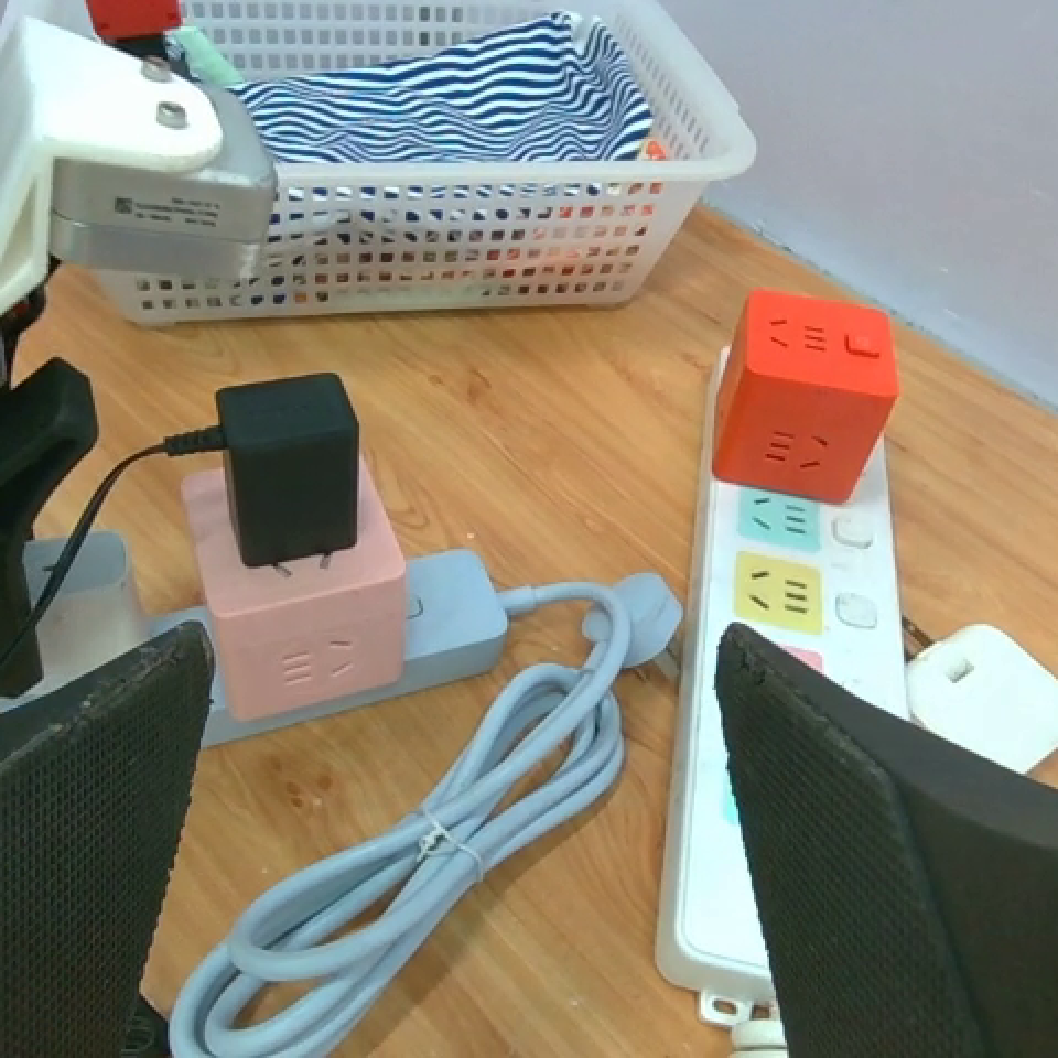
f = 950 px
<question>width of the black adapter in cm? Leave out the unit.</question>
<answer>3.5</answer>
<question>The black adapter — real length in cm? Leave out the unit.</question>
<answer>5.2</answer>
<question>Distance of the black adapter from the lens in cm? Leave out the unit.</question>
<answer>25.1</answer>
